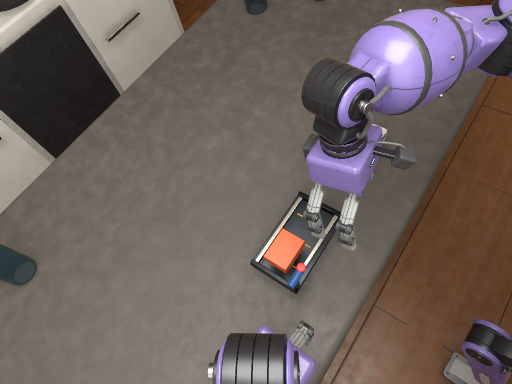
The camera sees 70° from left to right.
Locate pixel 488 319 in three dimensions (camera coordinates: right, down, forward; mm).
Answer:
(898, 492, 1410)

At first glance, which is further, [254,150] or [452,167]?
[452,167]

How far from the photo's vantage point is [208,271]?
0.893 m

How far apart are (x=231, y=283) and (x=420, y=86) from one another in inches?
23.99

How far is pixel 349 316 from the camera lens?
79.8 centimetres

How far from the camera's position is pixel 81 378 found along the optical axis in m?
0.818

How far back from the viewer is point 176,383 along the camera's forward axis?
2.573 feet

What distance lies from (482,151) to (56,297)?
185.4 cm

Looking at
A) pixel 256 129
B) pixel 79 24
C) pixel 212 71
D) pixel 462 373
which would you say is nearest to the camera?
pixel 256 129

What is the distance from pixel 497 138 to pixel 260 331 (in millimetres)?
1821

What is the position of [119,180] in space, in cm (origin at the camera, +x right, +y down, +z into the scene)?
(-39.9, -3.4, 106.7)

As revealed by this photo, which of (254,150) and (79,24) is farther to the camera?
(79,24)

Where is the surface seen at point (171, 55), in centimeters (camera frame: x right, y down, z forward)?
(-30.0, -48.5, 129.7)

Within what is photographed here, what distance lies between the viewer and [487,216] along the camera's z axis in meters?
1.600

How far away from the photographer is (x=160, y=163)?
3.525 ft

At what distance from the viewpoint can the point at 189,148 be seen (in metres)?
1.085

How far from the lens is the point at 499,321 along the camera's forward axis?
55.15 inches

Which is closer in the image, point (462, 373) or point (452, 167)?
point (462, 373)

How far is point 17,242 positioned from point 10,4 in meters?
1.099

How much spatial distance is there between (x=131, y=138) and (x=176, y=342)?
631 millimetres

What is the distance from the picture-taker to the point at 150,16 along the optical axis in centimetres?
200.9

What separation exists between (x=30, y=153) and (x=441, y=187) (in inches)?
77.93

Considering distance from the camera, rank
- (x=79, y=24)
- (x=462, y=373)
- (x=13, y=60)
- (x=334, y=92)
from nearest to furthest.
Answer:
(x=334, y=92), (x=462, y=373), (x=13, y=60), (x=79, y=24)
